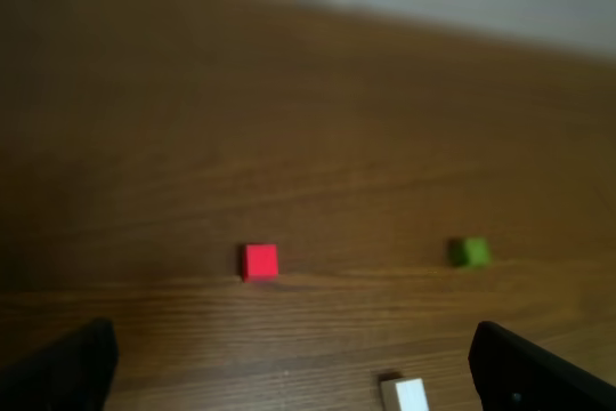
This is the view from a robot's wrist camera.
Give me the side offset to the white cube at (405, 393), measured from the fingertips. (in metres) Round it. Tell me briefly.
From here, 0.09 m right.
how far sideways is the pink-red cube at (259, 262) from the tool tip
(in metres) Round it. Tell me briefly.
I'd say 0.04 m left.
How far is the green cube at (469, 251) from where the fingertips are? (in metres) Round it. Tell me briefly.
About 0.35 m.
